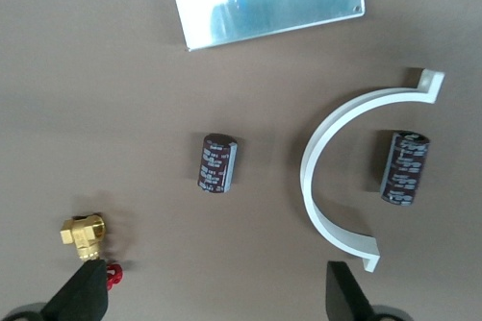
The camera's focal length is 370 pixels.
Operator: Before grasping, the arm should get the red handle at pixel [114, 273] into the image centre. Should the camera yaw right or left?
Robot: left
Operator: Which edge of the red handle at pixel [114, 273], right or left as the camera sees it, should a person grab to hold it at the end nearest the gripper?
Robot: right
